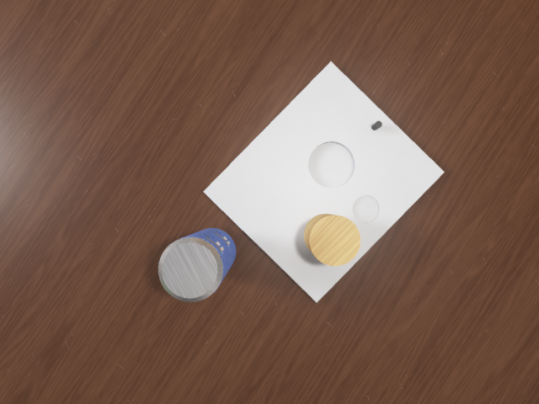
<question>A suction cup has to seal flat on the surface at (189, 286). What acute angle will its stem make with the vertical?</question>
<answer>0°</answer>
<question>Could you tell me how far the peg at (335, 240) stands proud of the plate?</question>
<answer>6.4 cm</answer>
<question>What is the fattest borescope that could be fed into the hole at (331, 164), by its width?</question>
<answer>5.2 cm</answer>
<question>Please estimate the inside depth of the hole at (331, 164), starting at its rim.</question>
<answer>1.0 cm</answer>
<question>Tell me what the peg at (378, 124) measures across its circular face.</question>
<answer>0.8 cm</answer>
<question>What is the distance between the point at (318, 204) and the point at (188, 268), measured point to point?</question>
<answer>17.9 cm</answer>
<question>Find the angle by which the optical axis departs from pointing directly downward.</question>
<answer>0°</answer>
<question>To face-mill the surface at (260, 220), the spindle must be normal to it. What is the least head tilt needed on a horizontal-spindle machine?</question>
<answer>90°</answer>
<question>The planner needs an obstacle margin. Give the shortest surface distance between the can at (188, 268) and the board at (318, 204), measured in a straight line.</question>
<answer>1.5 cm</answer>
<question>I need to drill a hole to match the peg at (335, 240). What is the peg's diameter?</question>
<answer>4.9 cm</answer>
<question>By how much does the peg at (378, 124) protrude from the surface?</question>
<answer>1.7 cm</answer>
